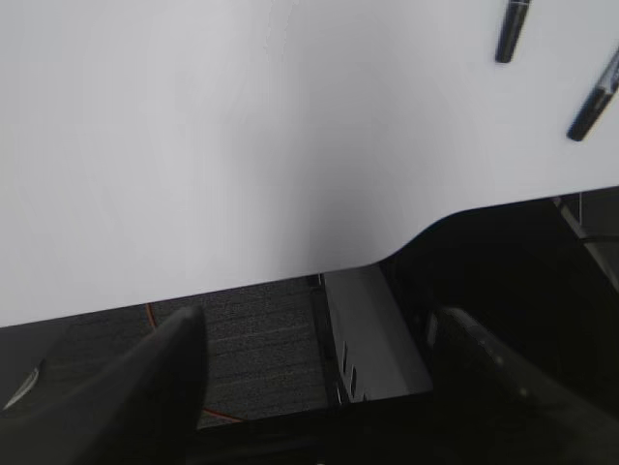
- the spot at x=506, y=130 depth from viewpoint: 0.25m
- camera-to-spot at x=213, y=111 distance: 0.24m
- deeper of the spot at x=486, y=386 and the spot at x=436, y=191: the spot at x=436, y=191
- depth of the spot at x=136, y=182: 0.25m
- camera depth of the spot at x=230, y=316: 1.04m
